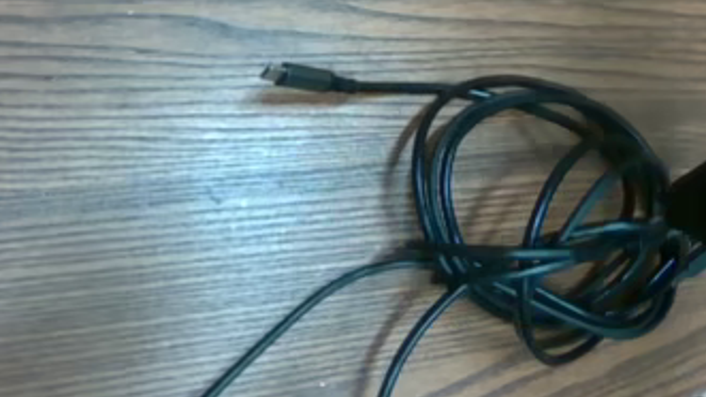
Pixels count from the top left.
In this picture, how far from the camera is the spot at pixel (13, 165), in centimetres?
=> 26.5 cm
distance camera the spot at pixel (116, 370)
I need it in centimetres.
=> 26.5 cm
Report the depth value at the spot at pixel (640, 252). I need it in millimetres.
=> 318 mm
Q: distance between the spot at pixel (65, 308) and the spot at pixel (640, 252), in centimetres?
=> 24.9 cm
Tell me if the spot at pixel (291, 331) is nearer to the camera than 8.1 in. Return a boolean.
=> false
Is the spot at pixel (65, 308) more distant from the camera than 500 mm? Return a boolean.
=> false
